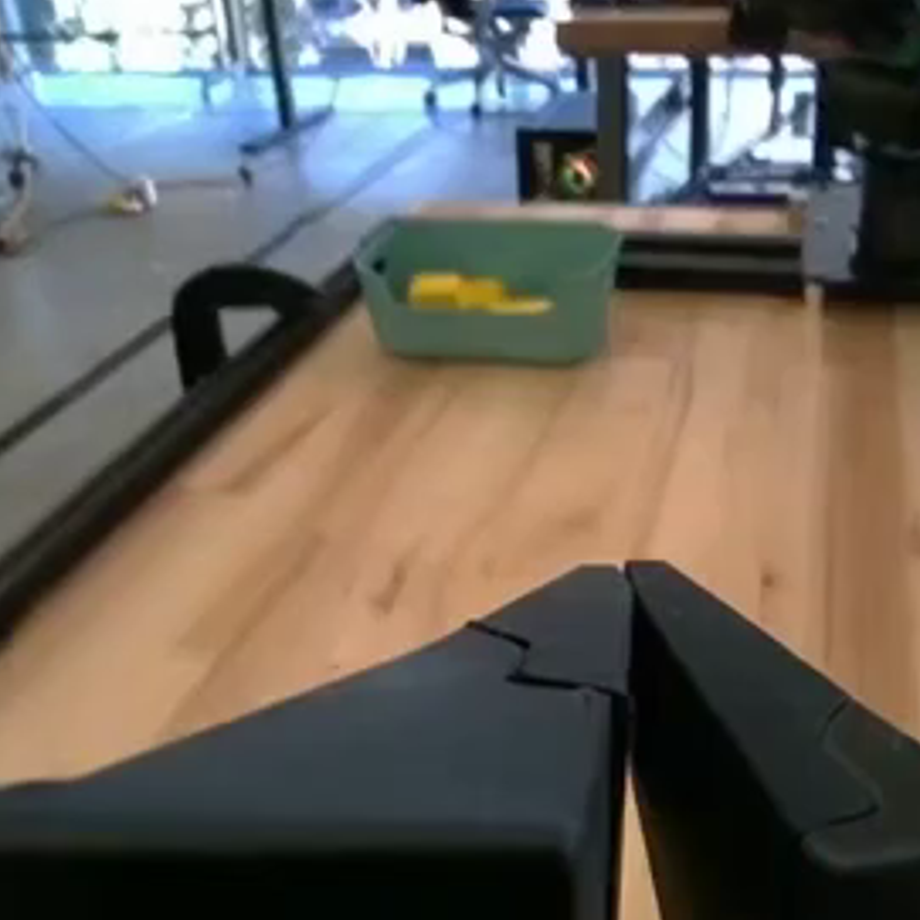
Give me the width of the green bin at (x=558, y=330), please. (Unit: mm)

Edge to edge, the green bin at (x=558, y=330) spans 148 millimetres.

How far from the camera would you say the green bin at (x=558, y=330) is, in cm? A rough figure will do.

The green bin at (x=558, y=330) lies at roughly 65 centimetres from the camera.

